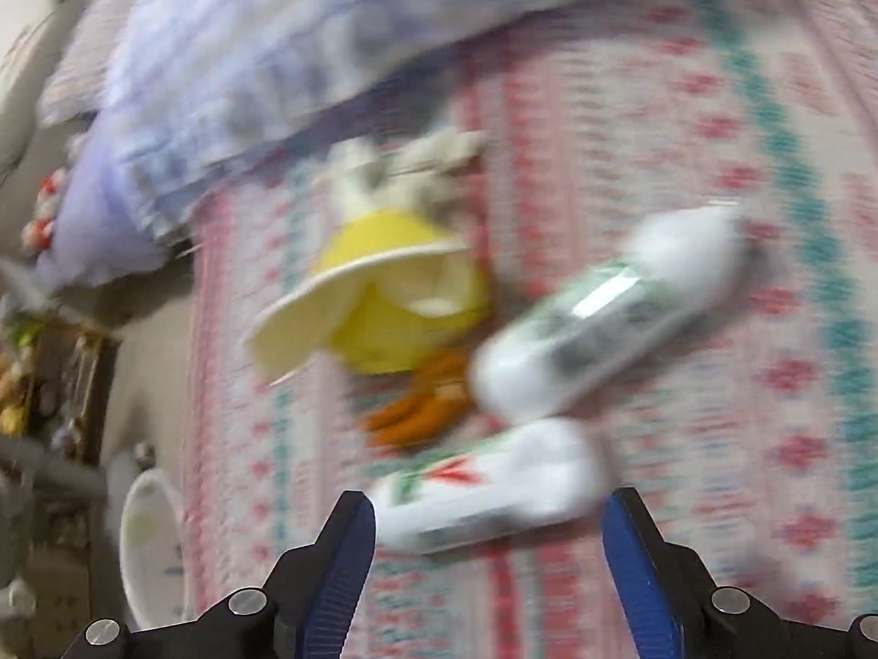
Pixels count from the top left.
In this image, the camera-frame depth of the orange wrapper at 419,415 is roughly 8 inches.
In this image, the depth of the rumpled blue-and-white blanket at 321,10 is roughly 8 inches.
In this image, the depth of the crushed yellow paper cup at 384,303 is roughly 7 inches.
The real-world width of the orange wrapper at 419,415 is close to 1 inch.
